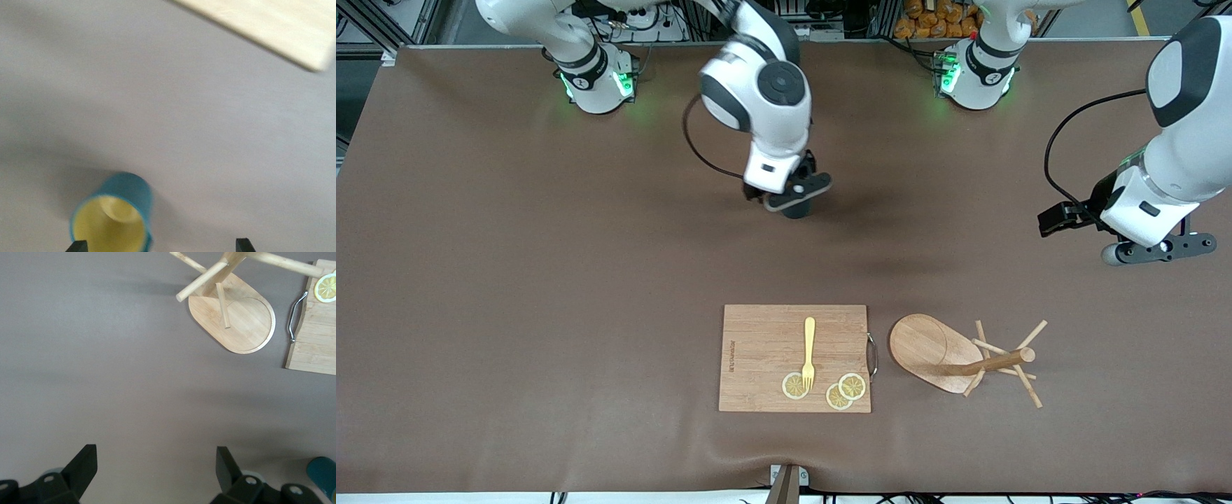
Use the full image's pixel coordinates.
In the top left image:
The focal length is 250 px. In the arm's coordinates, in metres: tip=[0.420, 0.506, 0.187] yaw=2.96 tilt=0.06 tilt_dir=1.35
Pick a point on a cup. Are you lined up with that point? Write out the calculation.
Cup: at (111, 229)
Going straight down, the gripper lands at: (171, 171)
Error right in the picture ≈ -0.079 m
Error up in the picture ≈ -0.068 m
Picture right, in the arm's axes = (cos(yaw), sin(yaw)) = (cos(2.96), sin(2.96)) = (-0.984, 0.181)
Picture up, in the arm's axes = (-sin(yaw), cos(yaw)) = (-0.181, -0.984)
Move = error right × picture right + error up × picture up = -0.079 × (-0.984, 0.181) + (-0.068) × (-0.181, -0.984) = (0.090, 0.053) m
Goal = tip + move = (0.420, 0.506) + (0.090, 0.053) = (0.510, 0.559) m
Distance to move = √(0.090² + 0.053²) = 0.104 m
Lined up (within 0.02 m)? 0.104 ≥ 0.02, so no
